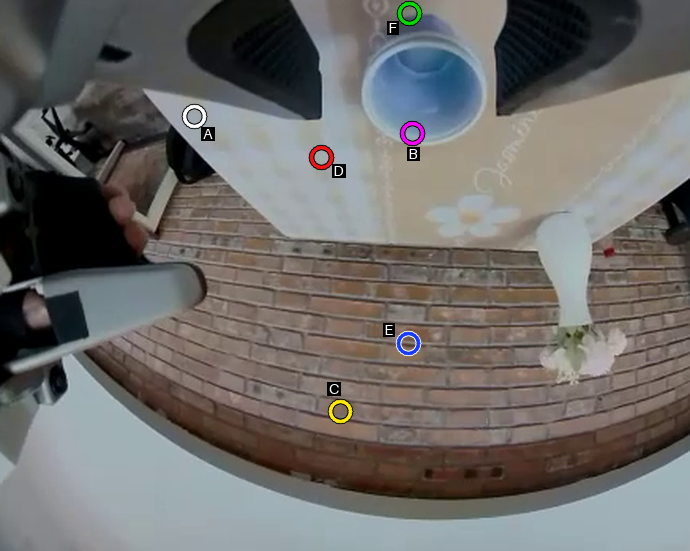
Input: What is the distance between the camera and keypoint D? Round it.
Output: 31 cm
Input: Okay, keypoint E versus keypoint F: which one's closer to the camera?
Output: Keypoint F
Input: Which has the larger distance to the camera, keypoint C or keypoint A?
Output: Keypoint C
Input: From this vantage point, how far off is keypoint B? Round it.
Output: 14 cm
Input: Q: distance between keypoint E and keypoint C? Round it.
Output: 28 cm
